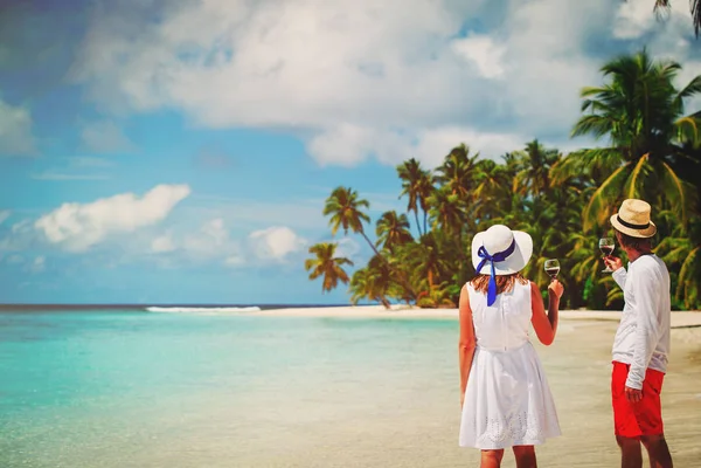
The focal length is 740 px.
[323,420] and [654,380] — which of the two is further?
[323,420]

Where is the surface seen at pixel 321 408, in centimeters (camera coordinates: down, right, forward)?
(206, -34, 879)

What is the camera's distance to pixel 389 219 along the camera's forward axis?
2112 inches

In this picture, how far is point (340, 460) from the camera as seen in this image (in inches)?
234

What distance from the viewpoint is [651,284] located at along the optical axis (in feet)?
11.1

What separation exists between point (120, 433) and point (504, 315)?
566 cm

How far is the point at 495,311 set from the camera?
3.30 meters

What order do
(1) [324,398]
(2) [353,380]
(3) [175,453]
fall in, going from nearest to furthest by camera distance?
(3) [175,453] → (1) [324,398] → (2) [353,380]

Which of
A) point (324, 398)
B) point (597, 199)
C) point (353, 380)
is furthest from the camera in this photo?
point (597, 199)

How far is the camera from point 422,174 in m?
52.2

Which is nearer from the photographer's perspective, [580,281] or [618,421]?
[618,421]

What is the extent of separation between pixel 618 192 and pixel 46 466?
19.0m

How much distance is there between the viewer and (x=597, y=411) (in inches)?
305

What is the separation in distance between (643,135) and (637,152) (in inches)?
21.9

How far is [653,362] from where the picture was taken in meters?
3.46

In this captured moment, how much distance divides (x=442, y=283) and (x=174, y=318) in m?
21.1

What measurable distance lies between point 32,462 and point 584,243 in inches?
1238

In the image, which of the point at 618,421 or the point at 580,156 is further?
the point at 580,156

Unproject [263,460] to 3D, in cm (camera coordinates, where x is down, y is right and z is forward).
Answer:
(185, -71, 609)

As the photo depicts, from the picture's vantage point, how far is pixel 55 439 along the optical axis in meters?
7.54

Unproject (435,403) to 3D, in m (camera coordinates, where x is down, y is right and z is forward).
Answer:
(2.03, 1.02, 8.95)

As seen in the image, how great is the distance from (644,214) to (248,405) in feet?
22.2

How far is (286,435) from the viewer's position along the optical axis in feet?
23.4
